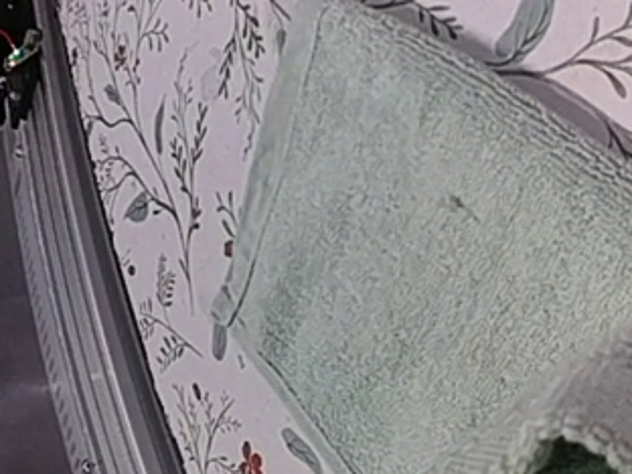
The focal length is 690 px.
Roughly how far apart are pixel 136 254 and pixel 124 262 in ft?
0.06

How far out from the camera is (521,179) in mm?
152

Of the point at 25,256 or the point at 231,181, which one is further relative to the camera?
the point at 25,256

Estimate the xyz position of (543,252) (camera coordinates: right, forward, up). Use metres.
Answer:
(0.051, 0.148, -0.003)

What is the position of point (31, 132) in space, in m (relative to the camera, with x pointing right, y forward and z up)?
(-0.236, 0.536, 0.086)

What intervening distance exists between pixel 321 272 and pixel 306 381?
3.6 cm

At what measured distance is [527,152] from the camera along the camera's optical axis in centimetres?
15.0

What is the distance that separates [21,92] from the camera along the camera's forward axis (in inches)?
21.09

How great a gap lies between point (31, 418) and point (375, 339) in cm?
46.0

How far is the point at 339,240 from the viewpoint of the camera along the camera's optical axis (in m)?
0.21

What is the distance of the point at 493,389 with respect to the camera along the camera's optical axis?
0.16 metres

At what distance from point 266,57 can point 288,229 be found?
2.78 inches

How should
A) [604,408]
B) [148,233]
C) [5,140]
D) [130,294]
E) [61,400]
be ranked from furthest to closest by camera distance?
[5,140] > [61,400] > [130,294] > [148,233] > [604,408]

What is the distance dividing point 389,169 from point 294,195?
0.149 ft

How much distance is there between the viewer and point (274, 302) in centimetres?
23.1

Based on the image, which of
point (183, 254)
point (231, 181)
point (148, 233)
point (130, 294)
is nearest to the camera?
point (231, 181)

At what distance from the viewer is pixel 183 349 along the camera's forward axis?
0.31m

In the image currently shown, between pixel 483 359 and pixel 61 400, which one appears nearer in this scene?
pixel 483 359

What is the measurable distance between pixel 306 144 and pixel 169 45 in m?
0.14

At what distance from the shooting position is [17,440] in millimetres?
610

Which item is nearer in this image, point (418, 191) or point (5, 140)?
point (418, 191)

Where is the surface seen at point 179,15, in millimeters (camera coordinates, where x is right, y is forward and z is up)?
(-66, 313, 105)

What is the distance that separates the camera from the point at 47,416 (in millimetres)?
504
